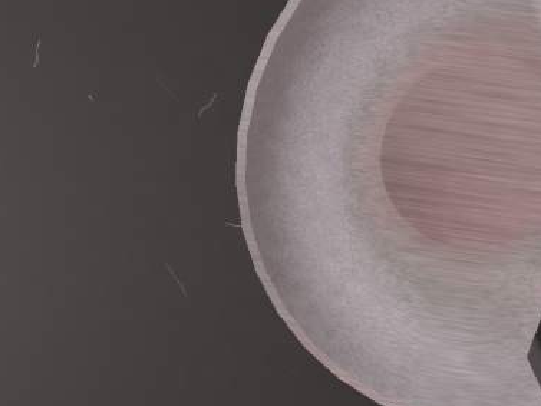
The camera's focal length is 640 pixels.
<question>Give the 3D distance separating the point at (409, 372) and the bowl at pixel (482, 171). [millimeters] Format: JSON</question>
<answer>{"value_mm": 82}</answer>
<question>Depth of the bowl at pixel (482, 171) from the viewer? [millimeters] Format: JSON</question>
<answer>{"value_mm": 250}</answer>
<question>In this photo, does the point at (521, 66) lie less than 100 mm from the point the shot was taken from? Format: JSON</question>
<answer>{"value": false}</answer>
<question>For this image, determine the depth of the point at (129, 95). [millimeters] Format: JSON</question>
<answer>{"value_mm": 255}</answer>
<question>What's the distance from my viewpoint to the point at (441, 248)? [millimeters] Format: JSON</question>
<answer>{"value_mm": 255}</answer>
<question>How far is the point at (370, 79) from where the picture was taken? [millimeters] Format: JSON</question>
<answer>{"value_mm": 242}</answer>
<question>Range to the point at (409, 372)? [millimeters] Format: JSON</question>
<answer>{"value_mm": 227}</answer>
